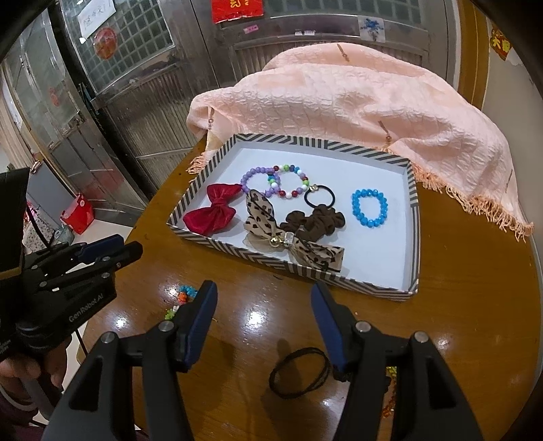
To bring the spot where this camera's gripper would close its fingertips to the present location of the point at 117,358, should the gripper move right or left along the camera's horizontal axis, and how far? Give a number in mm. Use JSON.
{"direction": "left", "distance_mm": 55}

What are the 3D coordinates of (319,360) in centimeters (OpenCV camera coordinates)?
(5.9, 13.4, 18.1)

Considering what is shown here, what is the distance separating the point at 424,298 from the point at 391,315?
5.3cm

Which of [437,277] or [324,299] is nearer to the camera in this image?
[324,299]

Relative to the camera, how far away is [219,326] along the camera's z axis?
223mm

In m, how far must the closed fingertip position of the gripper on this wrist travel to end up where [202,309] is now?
0.049

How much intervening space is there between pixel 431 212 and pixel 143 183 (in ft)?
5.084

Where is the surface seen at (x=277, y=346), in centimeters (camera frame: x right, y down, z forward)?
(1.5, 12.3, 19.9)

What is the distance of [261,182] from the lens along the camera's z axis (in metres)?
0.337

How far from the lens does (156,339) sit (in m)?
0.066

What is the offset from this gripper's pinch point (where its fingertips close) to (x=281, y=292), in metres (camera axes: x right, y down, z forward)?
(0.021, 0.034, 0.104)

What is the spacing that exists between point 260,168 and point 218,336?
0.278m

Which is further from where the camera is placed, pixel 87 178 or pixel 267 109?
pixel 87 178

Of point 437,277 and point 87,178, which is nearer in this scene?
point 437,277

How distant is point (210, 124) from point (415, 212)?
15.12 inches

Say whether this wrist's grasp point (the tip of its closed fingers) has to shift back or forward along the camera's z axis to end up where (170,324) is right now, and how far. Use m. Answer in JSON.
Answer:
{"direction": "back", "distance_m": 0.054}

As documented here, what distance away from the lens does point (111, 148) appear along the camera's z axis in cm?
95.9

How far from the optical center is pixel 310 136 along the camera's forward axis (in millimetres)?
383

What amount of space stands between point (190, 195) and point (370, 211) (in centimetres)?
27.5

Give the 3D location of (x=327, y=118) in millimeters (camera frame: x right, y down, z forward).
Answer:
(119, -207, 328)

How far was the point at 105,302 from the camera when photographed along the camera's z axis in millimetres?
106

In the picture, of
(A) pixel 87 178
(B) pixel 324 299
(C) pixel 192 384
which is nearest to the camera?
(B) pixel 324 299

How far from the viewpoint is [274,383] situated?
17.5cm

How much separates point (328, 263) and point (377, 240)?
8.7 cm

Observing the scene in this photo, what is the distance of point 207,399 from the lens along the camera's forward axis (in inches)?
6.77

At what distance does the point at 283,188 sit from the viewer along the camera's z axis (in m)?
0.321

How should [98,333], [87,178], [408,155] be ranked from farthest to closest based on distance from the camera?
[87,178] > [408,155] > [98,333]
